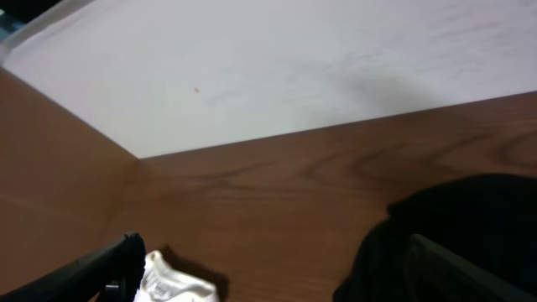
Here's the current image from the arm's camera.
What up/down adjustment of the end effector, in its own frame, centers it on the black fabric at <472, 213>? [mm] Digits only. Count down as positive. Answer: 155
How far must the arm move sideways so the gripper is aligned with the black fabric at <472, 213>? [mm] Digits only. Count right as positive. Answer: 264
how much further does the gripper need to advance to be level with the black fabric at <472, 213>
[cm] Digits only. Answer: 21.0
